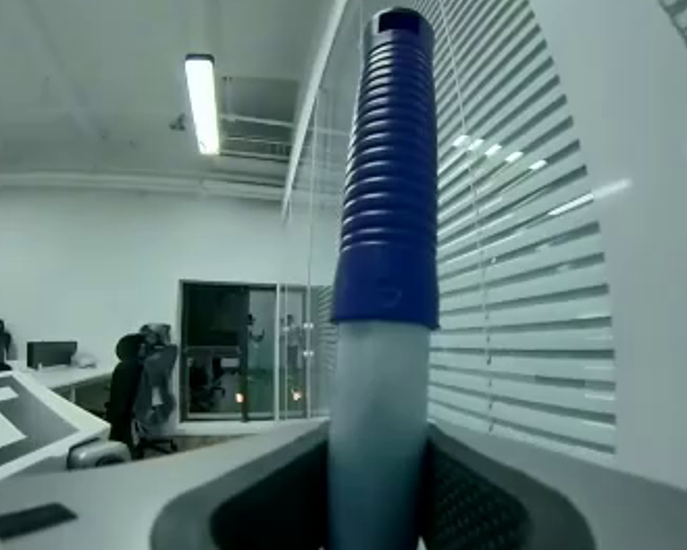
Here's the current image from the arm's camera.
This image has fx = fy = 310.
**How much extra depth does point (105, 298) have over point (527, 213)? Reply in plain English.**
That's about 3.03 m.

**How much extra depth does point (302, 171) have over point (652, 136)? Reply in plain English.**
That's about 2.00 m.

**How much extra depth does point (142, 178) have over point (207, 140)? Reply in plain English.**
That's about 0.71 m.

